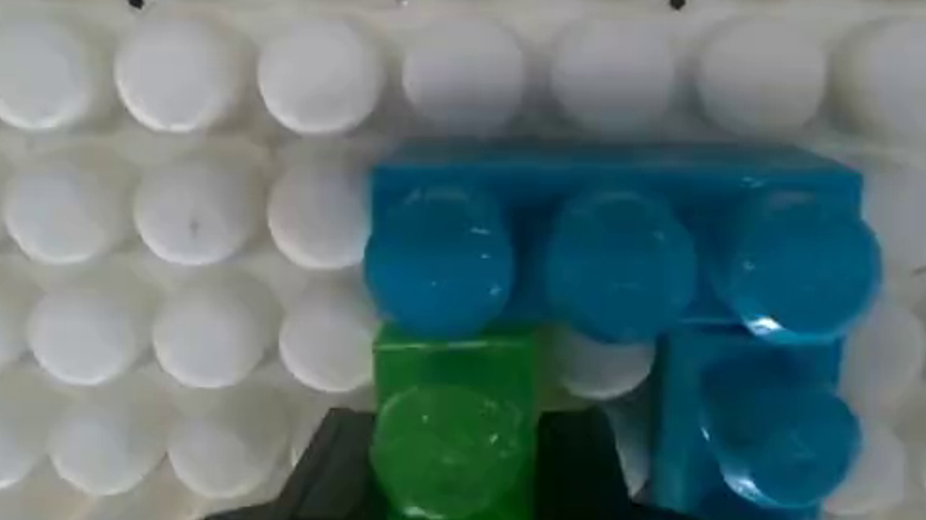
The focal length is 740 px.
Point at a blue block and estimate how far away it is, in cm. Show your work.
Position in the image: (619, 241)
Opposite edges: (371, 240), (875, 246)
Size in pixels = √((875 - 371)² + (246 - 240)²) = 504 px
Real size ≈ 8.9 cm
Depth = focal length × real size / size in pixels = 740 × 8.9 / 504 = 13.1 cm
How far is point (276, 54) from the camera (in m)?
0.159
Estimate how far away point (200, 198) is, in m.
0.167
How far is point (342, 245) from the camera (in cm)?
16.7
